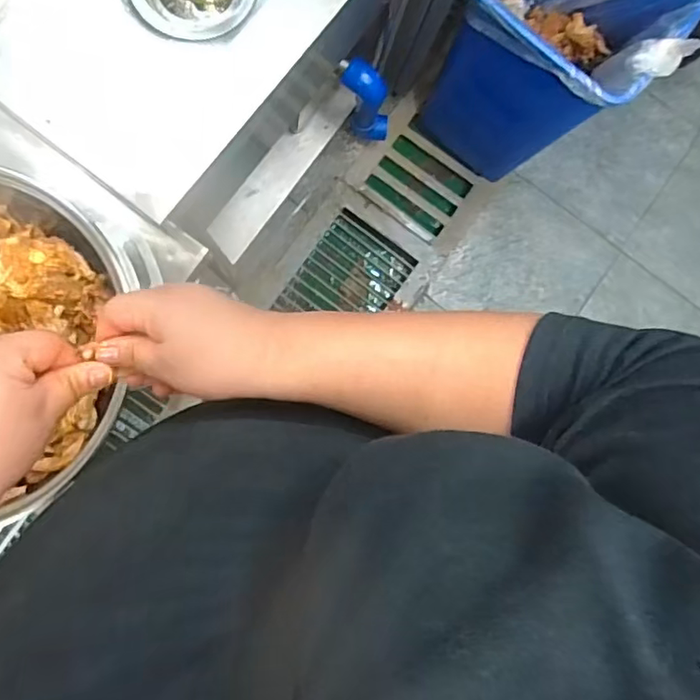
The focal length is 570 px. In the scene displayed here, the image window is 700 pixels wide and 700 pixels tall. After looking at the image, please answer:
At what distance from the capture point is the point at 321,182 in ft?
4.74

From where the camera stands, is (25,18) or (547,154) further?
(547,154)

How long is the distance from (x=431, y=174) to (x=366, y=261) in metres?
0.31

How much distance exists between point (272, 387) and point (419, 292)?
115.0 centimetres

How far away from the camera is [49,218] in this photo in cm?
55.4

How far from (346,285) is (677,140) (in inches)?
41.10

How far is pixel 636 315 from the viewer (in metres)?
1.53

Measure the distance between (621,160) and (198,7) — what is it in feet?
4.10

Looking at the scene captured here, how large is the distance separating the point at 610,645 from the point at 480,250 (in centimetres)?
141.0

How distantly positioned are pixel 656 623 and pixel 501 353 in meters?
0.19

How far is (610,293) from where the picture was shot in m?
1.55

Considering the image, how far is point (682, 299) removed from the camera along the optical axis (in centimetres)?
154.0

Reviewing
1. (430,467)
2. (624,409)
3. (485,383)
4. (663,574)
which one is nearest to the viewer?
(663,574)

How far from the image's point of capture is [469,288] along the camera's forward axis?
148.7 centimetres

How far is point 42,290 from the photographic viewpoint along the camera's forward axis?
0.53m

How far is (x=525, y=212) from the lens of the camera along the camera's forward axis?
1524mm

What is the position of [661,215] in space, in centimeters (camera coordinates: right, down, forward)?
(87.0, -38.3, 157.7)

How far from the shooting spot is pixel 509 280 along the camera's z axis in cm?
150.8

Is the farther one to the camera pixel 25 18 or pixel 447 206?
pixel 447 206

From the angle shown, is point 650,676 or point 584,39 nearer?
point 650,676

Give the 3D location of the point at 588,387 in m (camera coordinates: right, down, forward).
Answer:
(0.136, 0.020, 0.330)

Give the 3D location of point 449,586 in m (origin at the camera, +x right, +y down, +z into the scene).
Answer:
(0.033, 0.079, 0.200)

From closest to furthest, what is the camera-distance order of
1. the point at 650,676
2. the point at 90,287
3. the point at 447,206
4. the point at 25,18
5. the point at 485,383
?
the point at 650,676, the point at 485,383, the point at 90,287, the point at 25,18, the point at 447,206
